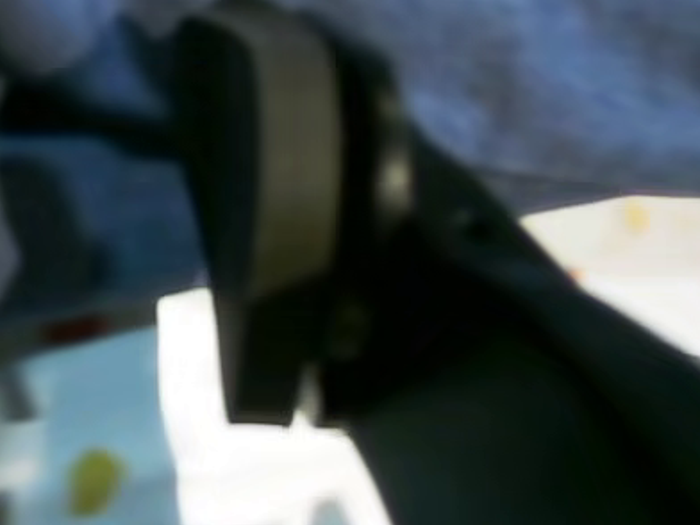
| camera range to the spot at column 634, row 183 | 0.158 m |
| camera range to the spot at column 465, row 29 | 0.138 m |
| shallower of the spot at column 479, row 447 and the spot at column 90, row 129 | The spot at column 479, row 447 |
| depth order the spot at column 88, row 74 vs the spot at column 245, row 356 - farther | The spot at column 88, row 74 |
